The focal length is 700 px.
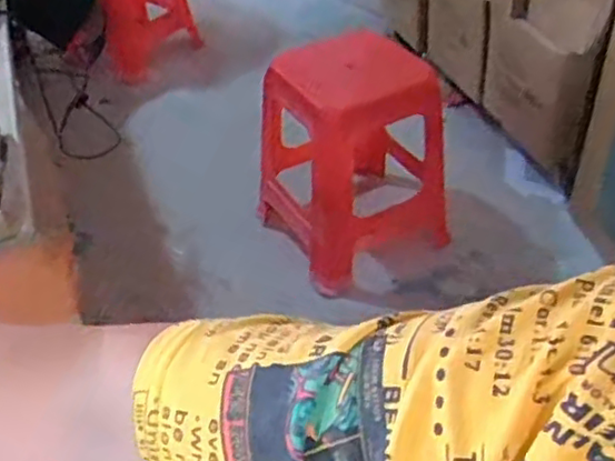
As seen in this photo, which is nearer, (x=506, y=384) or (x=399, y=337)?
(x=506, y=384)

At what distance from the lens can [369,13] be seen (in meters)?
2.694

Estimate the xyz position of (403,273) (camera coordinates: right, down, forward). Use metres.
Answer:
(0.227, 0.103, 1.673)

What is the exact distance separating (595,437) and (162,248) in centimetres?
146.8

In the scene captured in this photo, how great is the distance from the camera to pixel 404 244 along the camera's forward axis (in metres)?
1.689

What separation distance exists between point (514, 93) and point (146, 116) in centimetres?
109.9

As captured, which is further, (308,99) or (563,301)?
(308,99)

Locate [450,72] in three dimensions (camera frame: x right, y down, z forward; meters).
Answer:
(0.393, -0.433, 1.935)

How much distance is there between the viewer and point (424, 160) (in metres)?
1.705

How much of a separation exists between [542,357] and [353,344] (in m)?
0.071

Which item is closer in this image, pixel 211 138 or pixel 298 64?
pixel 298 64

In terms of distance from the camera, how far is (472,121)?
190.1cm

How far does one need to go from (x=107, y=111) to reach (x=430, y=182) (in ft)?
4.090

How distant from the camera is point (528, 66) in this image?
1.628m

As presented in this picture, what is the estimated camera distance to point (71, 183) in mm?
1507

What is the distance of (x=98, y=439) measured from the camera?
29.6 cm

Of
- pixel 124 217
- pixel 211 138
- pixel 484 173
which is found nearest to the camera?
pixel 124 217

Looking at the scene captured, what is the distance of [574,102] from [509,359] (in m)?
1.560

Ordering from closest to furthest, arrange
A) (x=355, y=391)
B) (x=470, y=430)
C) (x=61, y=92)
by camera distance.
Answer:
(x=470, y=430), (x=355, y=391), (x=61, y=92)

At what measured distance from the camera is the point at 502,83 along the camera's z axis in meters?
1.689

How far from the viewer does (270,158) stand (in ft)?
5.440

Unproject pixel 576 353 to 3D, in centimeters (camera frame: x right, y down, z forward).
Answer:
(8.4, 3.9, 22.2)

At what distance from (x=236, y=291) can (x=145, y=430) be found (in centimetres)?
138.8
